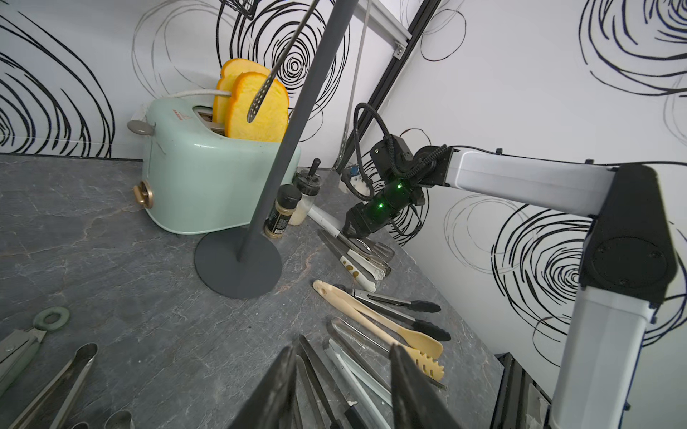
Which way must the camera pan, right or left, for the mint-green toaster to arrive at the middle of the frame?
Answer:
left
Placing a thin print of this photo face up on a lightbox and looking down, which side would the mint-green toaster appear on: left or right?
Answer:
left
